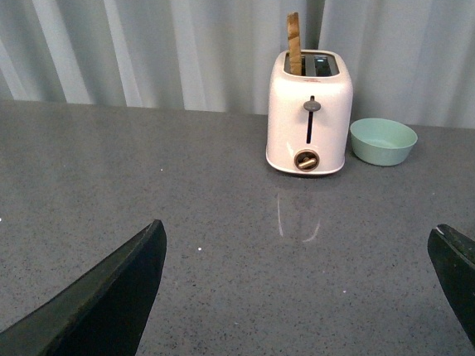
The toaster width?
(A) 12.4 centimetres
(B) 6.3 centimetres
(A) 12.4 centimetres
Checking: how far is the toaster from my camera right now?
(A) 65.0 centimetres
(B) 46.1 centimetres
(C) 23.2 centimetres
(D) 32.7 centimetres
(B) 46.1 centimetres
